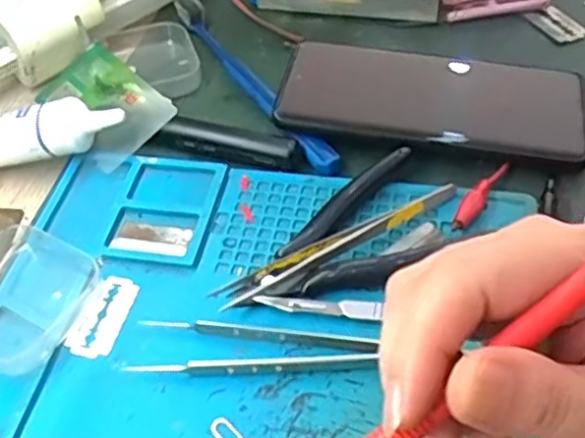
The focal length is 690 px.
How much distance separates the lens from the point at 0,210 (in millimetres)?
365

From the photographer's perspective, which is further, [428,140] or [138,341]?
[428,140]

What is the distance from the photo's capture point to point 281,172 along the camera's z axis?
0.366m

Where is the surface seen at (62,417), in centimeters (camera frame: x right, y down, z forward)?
(-9.5, 8.2, 28.1)

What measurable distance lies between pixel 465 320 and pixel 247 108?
0.253 metres

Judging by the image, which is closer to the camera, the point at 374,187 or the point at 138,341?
the point at 138,341

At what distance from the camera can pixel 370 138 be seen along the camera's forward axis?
1.195 ft

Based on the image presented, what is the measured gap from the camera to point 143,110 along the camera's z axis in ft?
1.270

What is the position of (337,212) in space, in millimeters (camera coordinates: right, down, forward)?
(23, -3, 347)

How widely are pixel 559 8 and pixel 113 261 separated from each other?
326 millimetres

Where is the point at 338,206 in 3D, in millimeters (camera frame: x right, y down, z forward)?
(23, -6, 349)

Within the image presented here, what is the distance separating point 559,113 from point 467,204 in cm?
8.1

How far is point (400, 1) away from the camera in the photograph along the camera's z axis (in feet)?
1.465

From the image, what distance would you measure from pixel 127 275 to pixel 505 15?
297mm

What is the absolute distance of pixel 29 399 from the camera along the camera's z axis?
284mm

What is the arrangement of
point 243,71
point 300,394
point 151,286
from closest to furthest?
point 300,394
point 151,286
point 243,71

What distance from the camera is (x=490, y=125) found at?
359mm

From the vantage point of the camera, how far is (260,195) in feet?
1.176

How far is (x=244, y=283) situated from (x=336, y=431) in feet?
0.262

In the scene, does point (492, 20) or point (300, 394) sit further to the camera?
point (492, 20)

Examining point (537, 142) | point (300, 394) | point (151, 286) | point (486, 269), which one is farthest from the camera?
point (537, 142)

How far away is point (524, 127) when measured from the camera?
361mm

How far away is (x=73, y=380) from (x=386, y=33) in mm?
291
